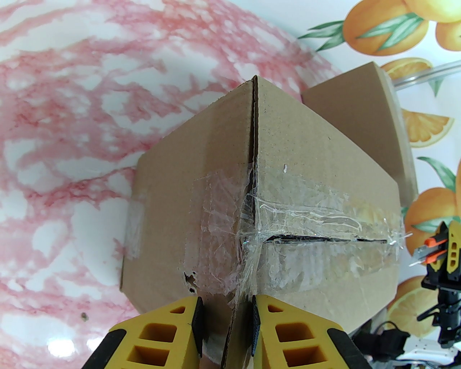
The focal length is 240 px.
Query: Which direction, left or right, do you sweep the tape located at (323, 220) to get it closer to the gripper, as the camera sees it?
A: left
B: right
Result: A
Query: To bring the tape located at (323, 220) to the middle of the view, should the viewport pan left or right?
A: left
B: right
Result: B
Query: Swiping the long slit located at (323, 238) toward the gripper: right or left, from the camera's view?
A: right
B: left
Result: B
